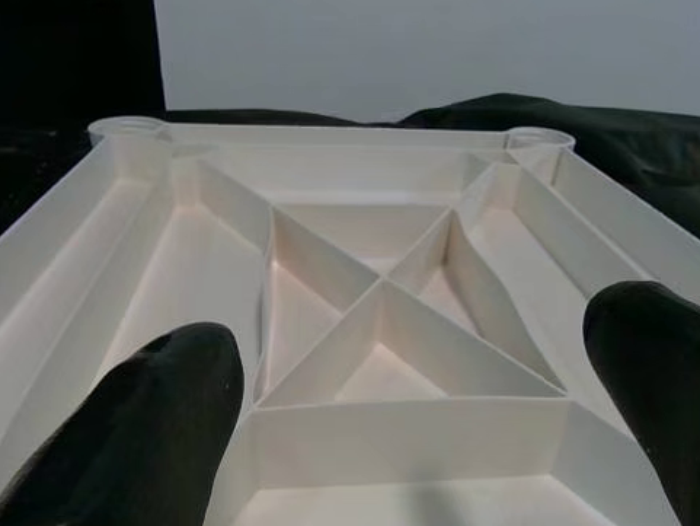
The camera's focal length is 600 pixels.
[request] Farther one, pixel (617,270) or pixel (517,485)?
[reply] My answer is pixel (617,270).
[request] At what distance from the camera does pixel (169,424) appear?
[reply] Estimated at 7.2 cm.
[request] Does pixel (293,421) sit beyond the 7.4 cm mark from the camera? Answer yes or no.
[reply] Yes
